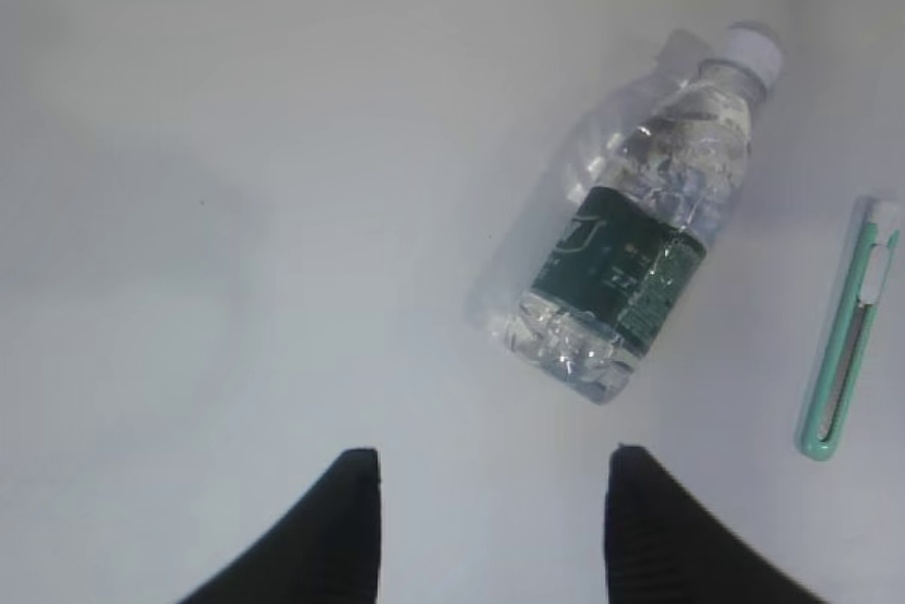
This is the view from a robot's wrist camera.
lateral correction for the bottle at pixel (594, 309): right
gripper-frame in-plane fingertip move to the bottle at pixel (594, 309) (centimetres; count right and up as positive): [4, -4]
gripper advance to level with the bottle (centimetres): 19
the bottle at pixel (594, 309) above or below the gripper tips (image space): above
